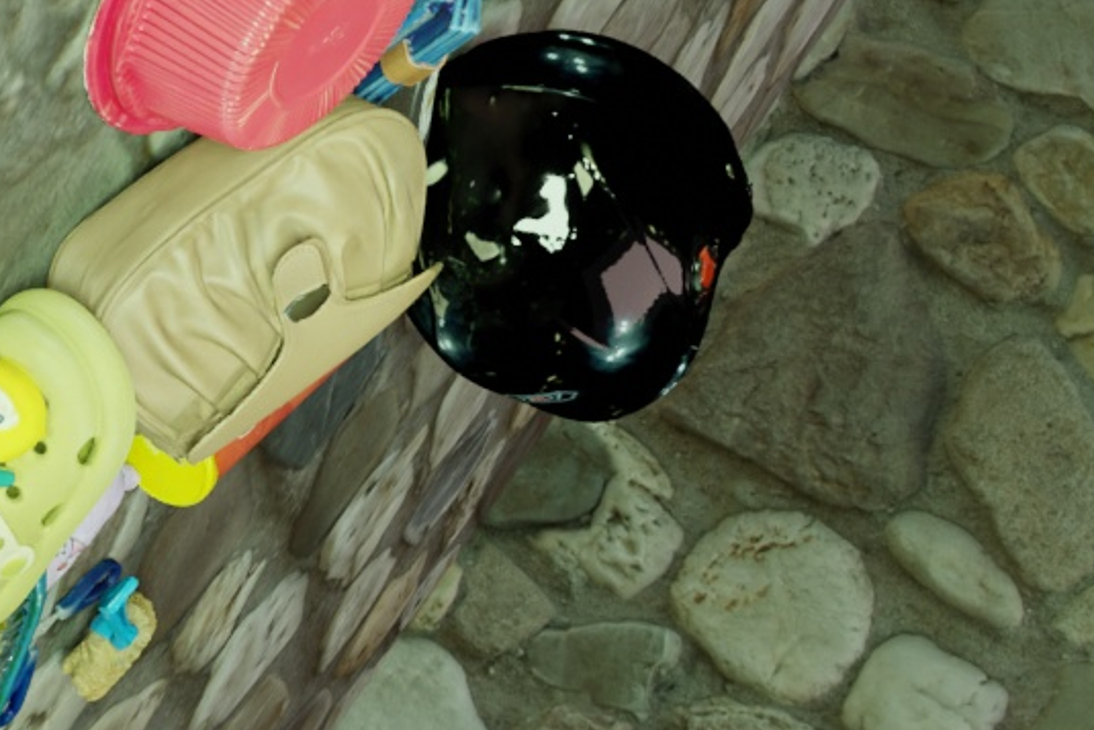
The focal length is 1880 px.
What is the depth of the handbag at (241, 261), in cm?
94.1
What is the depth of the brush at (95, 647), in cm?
122.6
